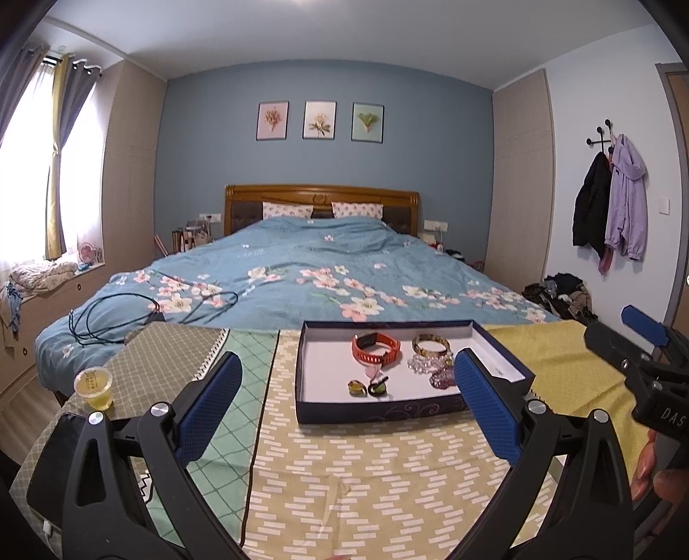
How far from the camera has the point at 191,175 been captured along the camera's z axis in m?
2.190

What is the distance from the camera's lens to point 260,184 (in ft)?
7.421

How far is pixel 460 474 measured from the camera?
0.571 ft

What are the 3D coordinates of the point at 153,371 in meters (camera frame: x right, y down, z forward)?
(-0.259, 0.126, 0.266)

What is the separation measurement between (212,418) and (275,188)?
2402mm

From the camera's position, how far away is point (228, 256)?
1.187 metres

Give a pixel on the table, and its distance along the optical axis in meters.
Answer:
(365, 473), 0.183 meters

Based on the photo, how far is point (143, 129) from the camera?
1.721m

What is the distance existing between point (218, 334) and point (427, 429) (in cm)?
34.0

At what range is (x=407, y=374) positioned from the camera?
0.331 m

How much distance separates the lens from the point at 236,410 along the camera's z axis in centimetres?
24.0

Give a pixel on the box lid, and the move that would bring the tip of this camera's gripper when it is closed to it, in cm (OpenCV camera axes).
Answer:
(499, 357), offset (23.3, 8.7, 21.5)

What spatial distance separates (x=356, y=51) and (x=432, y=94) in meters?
0.870

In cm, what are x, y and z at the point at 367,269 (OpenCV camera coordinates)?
(8.7, -3.6, 119.3)

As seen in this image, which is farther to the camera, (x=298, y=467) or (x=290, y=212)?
(x=290, y=212)

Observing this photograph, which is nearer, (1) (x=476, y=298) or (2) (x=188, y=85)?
(1) (x=476, y=298)

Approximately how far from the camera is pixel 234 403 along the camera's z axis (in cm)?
25.1

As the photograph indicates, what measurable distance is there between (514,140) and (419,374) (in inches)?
102.42
